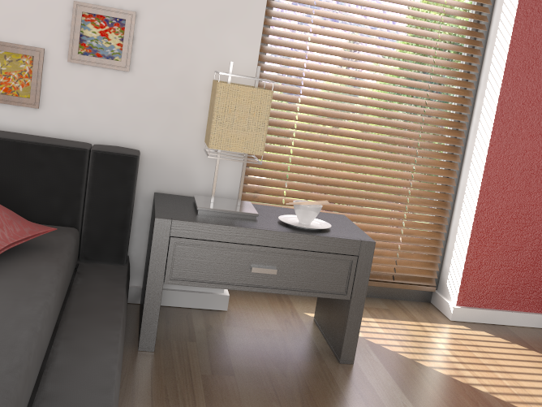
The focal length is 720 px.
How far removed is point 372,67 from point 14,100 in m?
1.37

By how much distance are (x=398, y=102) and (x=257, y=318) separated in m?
1.09

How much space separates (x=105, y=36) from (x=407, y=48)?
121cm

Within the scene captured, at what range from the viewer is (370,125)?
2985mm

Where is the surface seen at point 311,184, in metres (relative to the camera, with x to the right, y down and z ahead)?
(0.17, -0.08, 3.00)

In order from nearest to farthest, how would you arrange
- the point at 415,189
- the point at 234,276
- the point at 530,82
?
the point at 234,276 < the point at 530,82 < the point at 415,189

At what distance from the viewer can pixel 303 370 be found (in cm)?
228

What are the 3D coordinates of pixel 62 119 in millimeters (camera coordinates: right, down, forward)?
(-705, -287, 2506)

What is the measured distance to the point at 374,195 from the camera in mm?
3038

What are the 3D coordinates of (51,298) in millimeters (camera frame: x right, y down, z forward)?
(-515, 223, 1738)

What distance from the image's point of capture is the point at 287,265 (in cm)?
228

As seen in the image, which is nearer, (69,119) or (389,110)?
(69,119)

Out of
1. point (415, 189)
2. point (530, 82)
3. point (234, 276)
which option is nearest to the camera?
point (234, 276)

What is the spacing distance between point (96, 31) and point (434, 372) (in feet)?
5.31

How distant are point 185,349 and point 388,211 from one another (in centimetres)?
117

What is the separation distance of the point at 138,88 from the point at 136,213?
17.4 inches

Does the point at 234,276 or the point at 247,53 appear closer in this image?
the point at 234,276

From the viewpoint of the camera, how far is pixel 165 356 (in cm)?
224

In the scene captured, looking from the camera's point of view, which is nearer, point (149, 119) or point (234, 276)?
point (234, 276)

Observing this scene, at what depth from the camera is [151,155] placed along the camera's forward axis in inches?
101

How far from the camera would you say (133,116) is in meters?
2.54

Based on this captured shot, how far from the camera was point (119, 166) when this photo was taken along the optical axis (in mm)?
2381

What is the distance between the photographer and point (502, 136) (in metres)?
2.88
